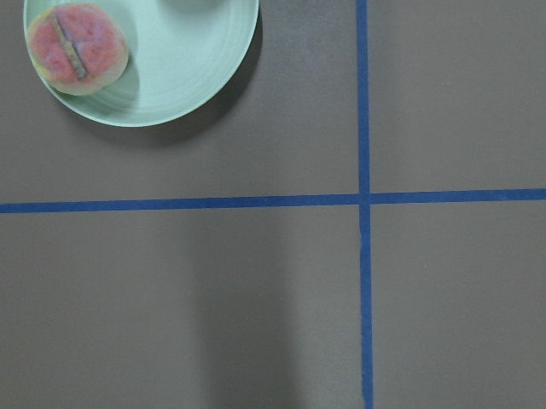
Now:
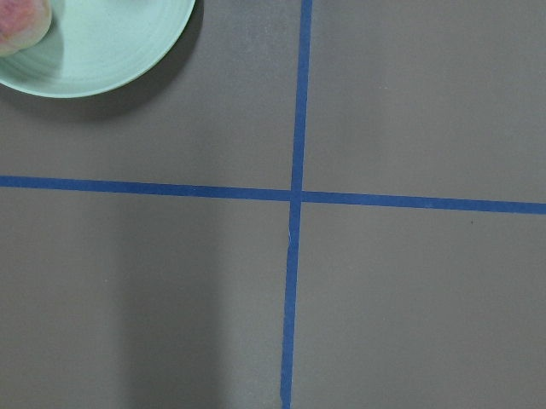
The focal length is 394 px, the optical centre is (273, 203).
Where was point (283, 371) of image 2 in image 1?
[364, 372]
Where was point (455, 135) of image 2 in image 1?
[526, 124]
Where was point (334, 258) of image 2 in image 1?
[408, 258]
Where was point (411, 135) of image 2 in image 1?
[479, 129]
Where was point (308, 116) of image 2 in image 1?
[370, 120]
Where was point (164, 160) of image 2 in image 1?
[235, 175]
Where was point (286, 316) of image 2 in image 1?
[363, 317]
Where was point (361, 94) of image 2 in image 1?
[423, 92]
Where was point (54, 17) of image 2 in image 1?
[130, 54]
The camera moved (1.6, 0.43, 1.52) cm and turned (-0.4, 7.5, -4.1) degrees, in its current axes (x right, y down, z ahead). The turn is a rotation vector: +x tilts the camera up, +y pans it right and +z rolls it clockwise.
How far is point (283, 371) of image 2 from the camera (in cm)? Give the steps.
In image 1: (364, 372)
Lens distortion: small
Without the rotation = (364, 372) rotated by (0.4, -7.5, 4.1) degrees = (299, 370)
Disparity in x = 299 - 283 = 16 px
Pixels from centre = 299 - 273 = 26 px
Depth = (focal length · move right - pixels from centre · move ahead) / disparity = (394 · 1.6 - 26 · 1.52) / 16 = (630.4 - 39.52) / 16 = 590.88 / 16 = 36.9 cm
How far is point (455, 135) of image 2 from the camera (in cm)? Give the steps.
In image 1: (526, 124)
Lens distortion: small
Without the rotation = (526, 124) rotated by (0.4, -7.5, 4.1) degrees = (463, 142)
Disparity in x = 463 - 455 = 8 px, too small to triangulate
Depth ≈ 36.7 cm
